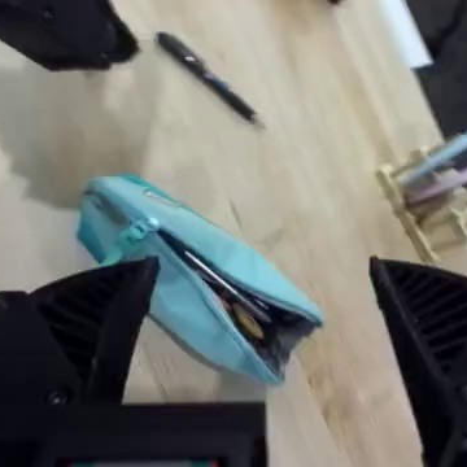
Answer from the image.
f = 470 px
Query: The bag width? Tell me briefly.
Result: Something like 10.0cm.
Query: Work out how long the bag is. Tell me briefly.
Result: Roughly 22.4cm at its longest.
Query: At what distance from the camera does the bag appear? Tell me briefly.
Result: Estimated at 36.4cm.
